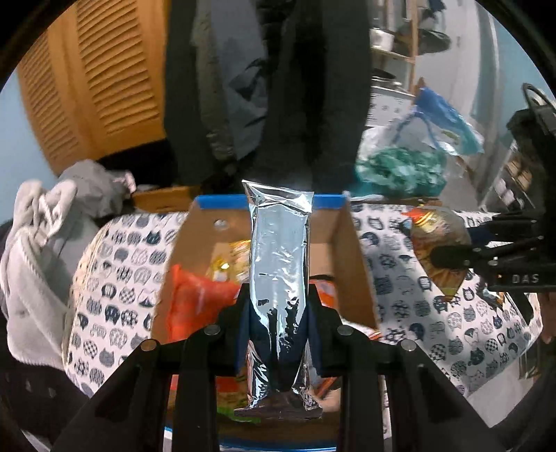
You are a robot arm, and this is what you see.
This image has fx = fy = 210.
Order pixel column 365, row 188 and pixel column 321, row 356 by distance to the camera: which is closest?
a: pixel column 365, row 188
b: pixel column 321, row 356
b: pixel column 321, row 356

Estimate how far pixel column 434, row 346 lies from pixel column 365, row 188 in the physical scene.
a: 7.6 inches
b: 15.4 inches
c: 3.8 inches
b: 15.4 inches

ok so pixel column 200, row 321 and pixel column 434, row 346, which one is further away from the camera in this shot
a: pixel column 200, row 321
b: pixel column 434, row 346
b: pixel column 434, row 346

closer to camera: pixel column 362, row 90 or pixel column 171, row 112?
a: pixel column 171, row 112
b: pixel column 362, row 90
b: pixel column 362, row 90

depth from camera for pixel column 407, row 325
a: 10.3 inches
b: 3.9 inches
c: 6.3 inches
a: 10.3 inches

